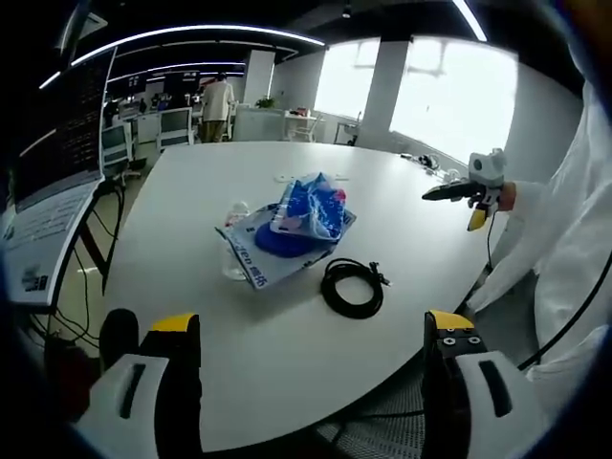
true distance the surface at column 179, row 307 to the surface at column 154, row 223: 24.0 cm
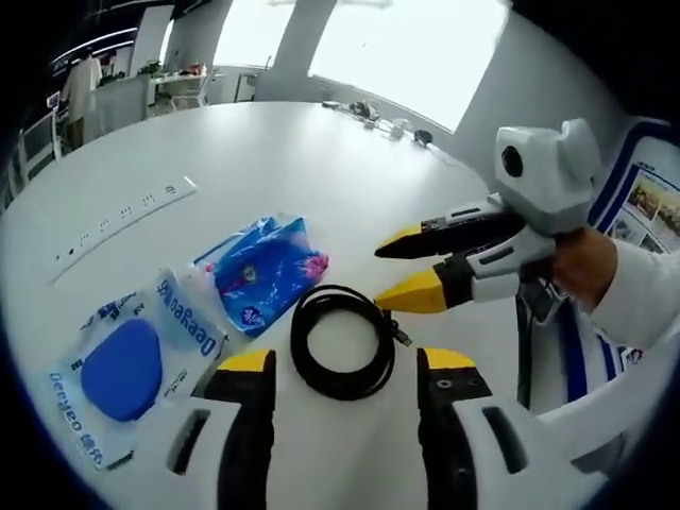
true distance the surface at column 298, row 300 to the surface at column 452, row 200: 58.2 cm
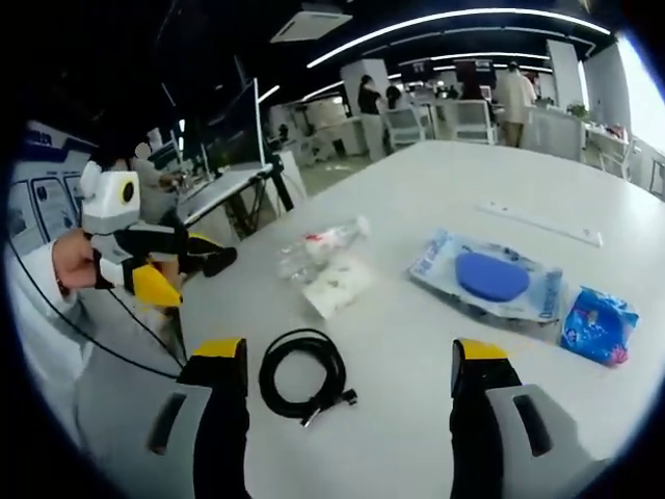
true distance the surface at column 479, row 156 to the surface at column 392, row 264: 61.1 cm
